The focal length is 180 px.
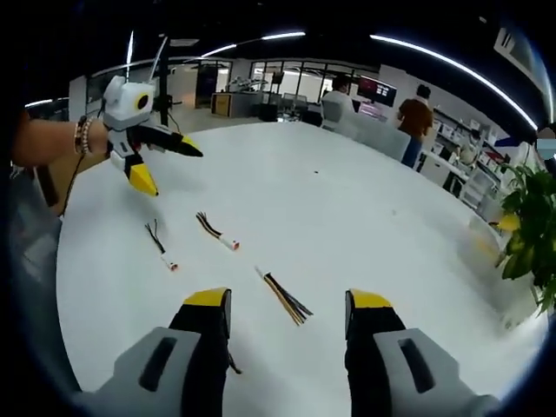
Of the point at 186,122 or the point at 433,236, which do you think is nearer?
the point at 433,236

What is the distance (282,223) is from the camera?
0.277 m

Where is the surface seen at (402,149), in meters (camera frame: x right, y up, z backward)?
(0.619, 0.326, -0.783)

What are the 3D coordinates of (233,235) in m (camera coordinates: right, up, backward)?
(-0.069, -0.032, -0.240)

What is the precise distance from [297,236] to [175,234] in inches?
6.80

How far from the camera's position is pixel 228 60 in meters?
4.288

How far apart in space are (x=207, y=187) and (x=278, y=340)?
283 mm

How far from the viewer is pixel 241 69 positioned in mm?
4742

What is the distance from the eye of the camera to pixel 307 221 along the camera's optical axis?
0.955ft

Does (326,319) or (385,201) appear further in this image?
(385,201)

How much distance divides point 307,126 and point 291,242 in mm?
897

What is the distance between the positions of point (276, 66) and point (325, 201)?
6703 mm

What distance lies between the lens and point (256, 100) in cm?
454.3

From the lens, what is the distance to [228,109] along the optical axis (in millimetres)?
4245

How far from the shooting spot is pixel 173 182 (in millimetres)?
318

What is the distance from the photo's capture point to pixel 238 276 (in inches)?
7.58

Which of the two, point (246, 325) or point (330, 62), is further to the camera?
point (330, 62)

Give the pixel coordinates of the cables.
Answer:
[280,295]
